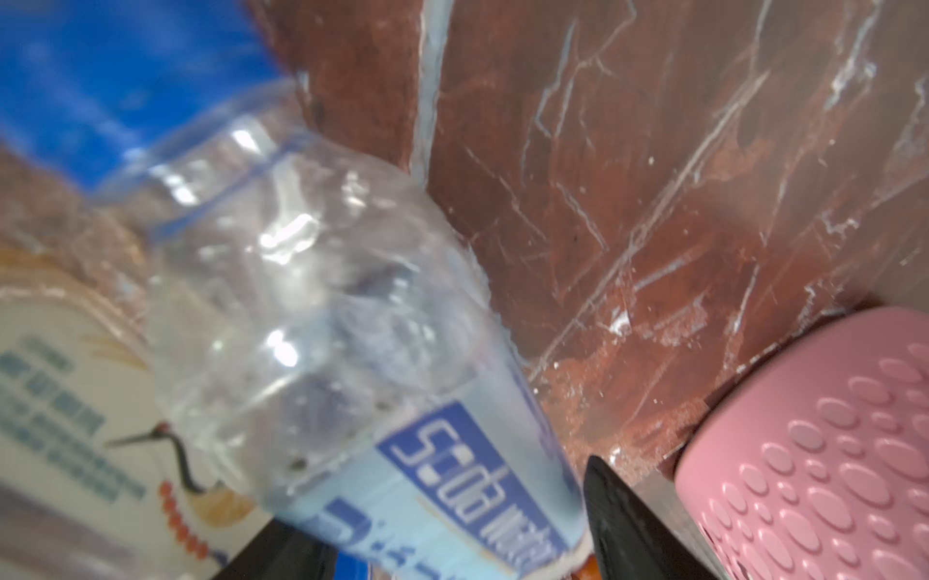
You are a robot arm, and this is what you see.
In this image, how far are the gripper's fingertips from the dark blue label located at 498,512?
19 millimetres.
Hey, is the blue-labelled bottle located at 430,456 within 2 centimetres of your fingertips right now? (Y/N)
N.
